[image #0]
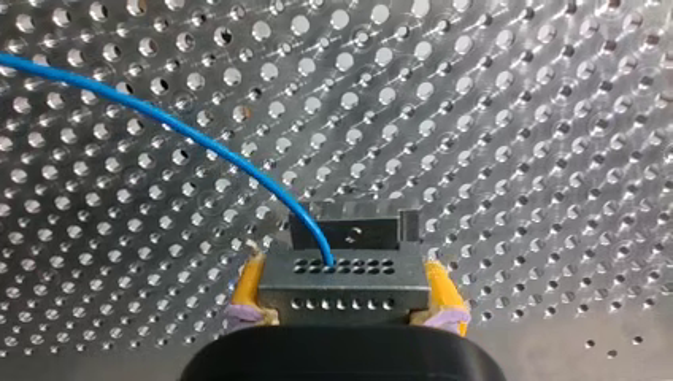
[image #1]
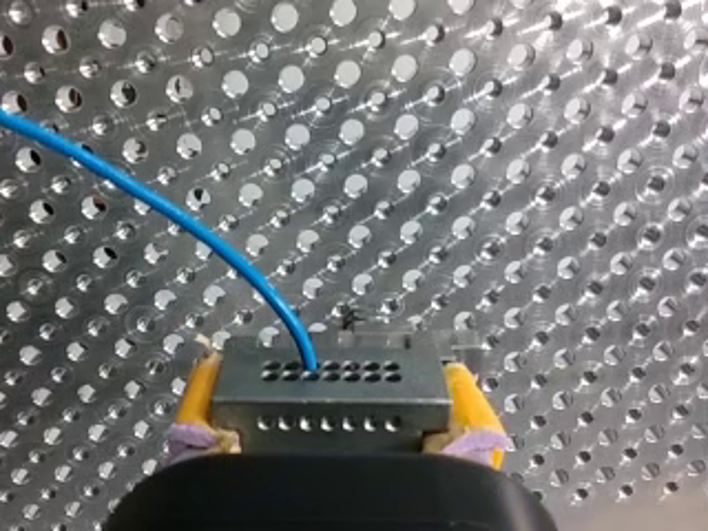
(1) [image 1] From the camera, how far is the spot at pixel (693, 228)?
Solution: 26.2 centimeters.
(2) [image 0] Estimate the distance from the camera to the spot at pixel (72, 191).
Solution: 28.7 centimeters.
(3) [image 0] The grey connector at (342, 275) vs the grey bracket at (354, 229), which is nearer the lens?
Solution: The grey connector.
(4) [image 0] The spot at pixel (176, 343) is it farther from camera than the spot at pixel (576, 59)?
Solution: Yes.
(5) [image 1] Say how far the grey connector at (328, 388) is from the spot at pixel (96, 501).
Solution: 22.4 centimeters.
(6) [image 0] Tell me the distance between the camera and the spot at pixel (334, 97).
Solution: 25.5 centimeters.
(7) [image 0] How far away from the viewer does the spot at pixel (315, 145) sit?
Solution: 26.8 centimeters.
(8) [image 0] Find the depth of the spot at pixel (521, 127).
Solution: 25.7 centimeters.
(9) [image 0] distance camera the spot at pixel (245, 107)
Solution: 26.0 centimeters.
